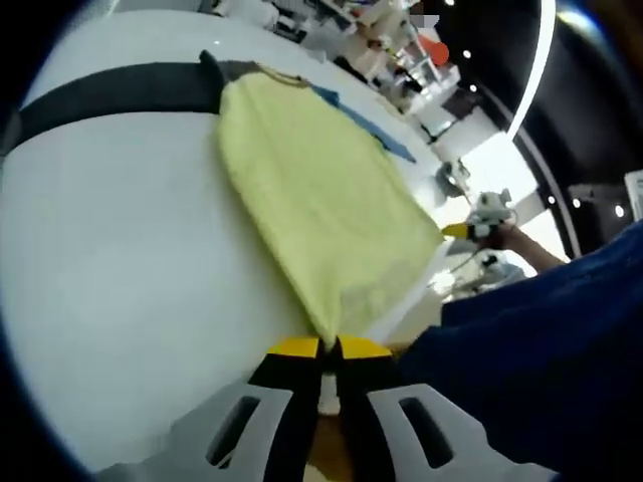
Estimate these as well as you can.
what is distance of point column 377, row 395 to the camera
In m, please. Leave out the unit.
0.056
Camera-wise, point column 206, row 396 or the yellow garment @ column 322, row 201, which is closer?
point column 206, row 396
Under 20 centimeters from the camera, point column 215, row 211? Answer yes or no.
yes
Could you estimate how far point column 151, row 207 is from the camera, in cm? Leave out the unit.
9.7
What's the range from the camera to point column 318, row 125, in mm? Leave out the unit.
279
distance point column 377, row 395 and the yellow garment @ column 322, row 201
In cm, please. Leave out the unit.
16.9
